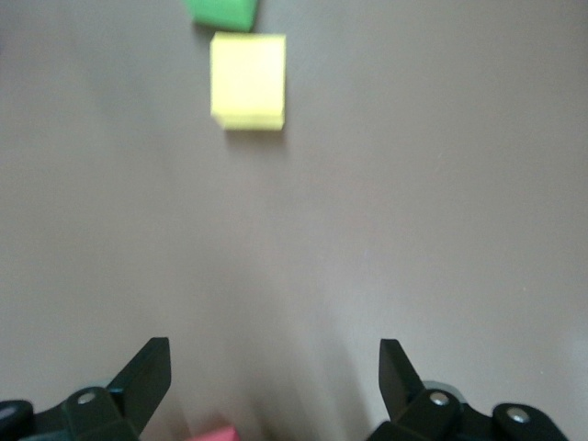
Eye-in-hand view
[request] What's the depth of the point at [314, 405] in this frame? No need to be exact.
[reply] 39 centimeters
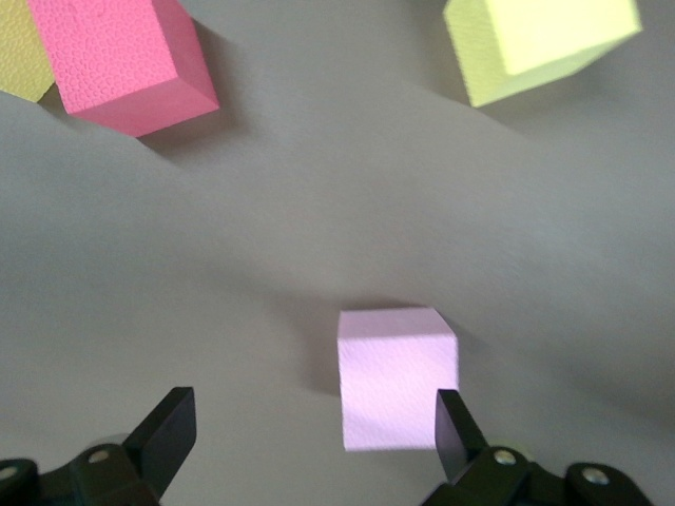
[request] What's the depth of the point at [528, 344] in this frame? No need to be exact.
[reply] 27 centimeters
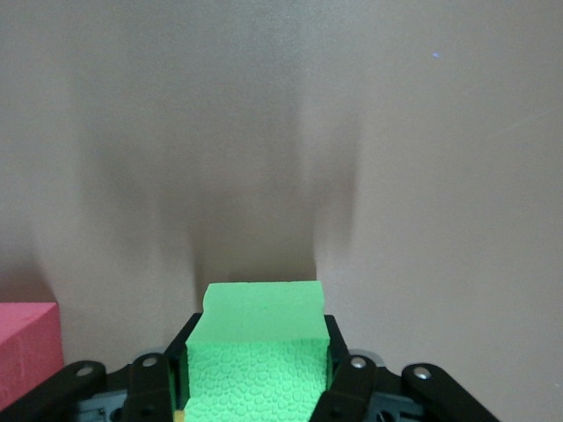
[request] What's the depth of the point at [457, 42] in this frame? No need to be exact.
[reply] 18 centimeters
